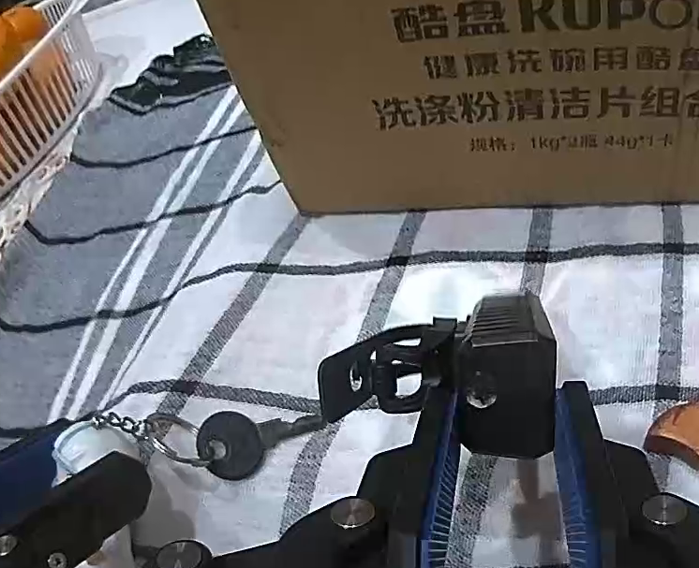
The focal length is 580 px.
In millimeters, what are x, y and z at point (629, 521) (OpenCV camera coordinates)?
(38, 35, 71)

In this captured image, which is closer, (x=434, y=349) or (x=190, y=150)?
(x=434, y=349)

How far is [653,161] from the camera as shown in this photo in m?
0.179

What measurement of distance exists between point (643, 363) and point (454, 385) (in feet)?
0.286

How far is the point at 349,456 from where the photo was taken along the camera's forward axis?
184mm

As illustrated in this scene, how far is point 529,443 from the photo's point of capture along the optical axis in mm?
113

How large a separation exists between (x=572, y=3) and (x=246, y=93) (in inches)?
4.62

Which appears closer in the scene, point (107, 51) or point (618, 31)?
point (618, 31)

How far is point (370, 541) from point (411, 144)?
154 millimetres

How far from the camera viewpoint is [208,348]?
0.759ft

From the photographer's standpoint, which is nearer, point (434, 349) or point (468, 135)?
point (434, 349)

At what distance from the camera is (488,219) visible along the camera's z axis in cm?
22.2

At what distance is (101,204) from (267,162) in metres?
0.117

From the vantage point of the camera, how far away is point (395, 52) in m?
0.171

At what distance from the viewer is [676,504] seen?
70mm

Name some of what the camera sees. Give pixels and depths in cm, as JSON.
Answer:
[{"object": "cardboard box", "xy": [553, 4], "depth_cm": 14.2}, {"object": "stiff black lamp", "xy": [507, 376], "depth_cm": 11.2}]

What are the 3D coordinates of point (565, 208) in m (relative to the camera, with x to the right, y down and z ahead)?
(0.084, -0.030, 0.213)

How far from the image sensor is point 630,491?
77 mm
